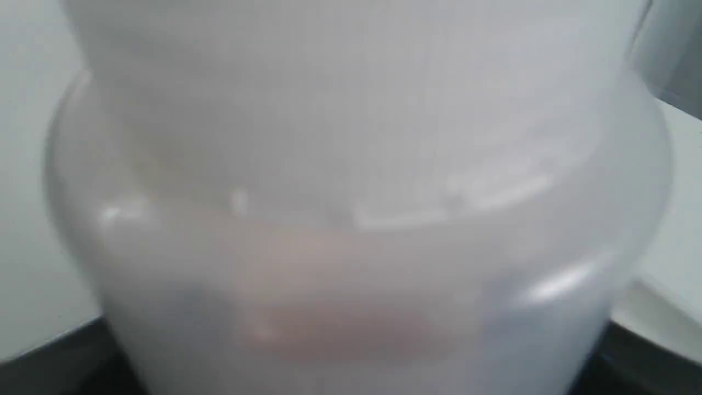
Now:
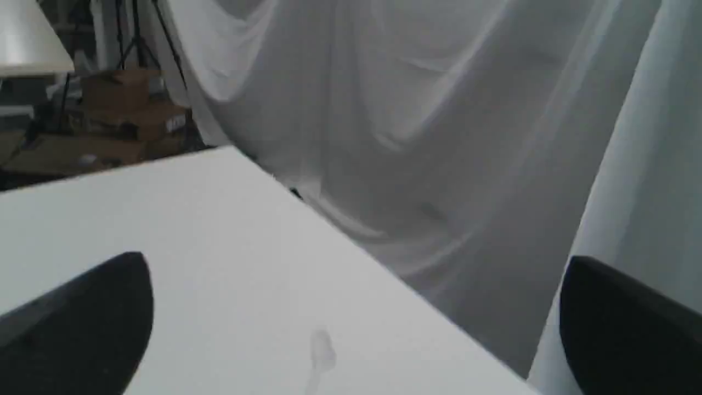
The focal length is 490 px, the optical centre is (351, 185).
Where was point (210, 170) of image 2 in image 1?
out of view
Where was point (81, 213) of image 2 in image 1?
out of view
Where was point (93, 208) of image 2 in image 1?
out of view
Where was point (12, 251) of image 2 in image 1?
out of view
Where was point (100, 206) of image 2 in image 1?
out of view
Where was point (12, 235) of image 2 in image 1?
out of view
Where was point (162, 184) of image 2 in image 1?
out of view
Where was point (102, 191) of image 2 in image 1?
out of view
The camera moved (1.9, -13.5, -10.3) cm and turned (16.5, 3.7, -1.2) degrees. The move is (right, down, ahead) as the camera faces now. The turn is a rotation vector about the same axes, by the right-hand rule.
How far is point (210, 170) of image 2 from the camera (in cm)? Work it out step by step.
Match in image 1: out of view, so can't triangulate
Depth ≈ 74.2 cm
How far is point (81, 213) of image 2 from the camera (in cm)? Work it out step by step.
Match in image 1: out of view, so can't triangulate
Depth ≈ 59.3 cm
